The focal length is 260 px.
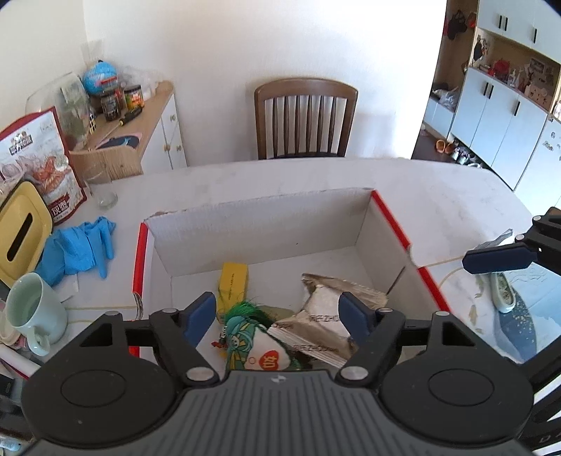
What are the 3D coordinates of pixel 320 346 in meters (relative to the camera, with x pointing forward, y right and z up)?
(0.235, 0.041, -0.108)

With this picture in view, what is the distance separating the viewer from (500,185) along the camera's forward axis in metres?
0.558

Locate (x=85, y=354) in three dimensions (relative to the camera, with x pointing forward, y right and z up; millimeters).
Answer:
(55, -56, -35)

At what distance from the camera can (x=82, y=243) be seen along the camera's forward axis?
32.4 cm

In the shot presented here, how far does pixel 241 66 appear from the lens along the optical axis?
91.8 centimetres

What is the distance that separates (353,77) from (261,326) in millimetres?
1193

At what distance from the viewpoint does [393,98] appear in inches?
44.59

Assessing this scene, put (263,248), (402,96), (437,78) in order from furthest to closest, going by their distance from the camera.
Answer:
(437,78) → (402,96) → (263,248)

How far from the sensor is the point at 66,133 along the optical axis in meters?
0.490

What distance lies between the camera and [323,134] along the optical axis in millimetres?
1158

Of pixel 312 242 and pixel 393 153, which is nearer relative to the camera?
pixel 312 242

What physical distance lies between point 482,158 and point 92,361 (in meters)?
2.825

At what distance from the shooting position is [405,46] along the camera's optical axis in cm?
91.6

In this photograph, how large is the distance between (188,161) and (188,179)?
77.9cm

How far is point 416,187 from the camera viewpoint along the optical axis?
1.655 feet

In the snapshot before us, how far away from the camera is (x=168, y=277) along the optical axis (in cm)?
33.3

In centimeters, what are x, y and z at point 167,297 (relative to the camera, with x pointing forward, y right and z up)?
(30.0, -13.8, -8.0)

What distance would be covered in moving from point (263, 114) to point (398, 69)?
2.393 ft

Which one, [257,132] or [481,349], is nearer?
[481,349]

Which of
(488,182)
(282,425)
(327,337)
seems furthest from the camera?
(488,182)

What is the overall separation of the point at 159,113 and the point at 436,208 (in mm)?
812

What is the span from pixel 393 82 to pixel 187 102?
99.0 cm

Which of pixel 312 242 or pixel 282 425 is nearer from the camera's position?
pixel 282 425
